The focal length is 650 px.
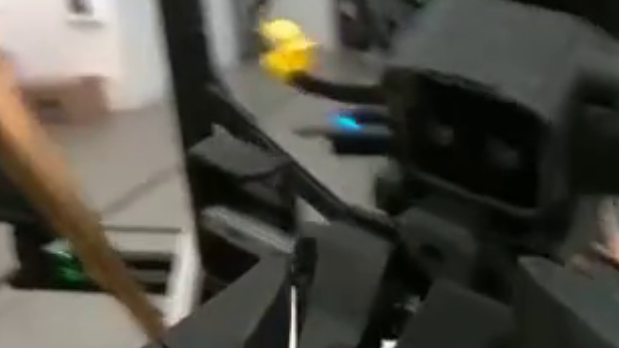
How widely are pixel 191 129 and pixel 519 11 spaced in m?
0.537

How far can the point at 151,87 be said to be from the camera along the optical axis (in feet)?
15.787

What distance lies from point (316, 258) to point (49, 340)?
2216mm

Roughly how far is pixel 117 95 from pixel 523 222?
15.873ft

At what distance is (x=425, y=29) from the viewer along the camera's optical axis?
0.558ft

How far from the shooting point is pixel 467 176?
6.94 inches

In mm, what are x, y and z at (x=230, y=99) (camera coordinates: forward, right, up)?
(672, -80, 76)

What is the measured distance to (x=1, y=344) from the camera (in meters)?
2.163

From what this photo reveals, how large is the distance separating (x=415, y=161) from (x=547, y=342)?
96 millimetres

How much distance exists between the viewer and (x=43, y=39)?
4.524 m

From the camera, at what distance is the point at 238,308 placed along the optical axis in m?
0.083

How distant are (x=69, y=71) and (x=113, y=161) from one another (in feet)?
3.702

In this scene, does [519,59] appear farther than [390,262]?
No

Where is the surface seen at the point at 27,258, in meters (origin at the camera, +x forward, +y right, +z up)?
(0.774, -0.326, -0.098)

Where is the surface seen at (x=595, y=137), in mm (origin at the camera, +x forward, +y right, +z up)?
(162, 74, 9)

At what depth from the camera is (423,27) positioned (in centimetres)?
17.1

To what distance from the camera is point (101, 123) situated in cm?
477.2

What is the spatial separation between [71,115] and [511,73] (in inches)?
192.34

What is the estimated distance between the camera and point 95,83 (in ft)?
15.279
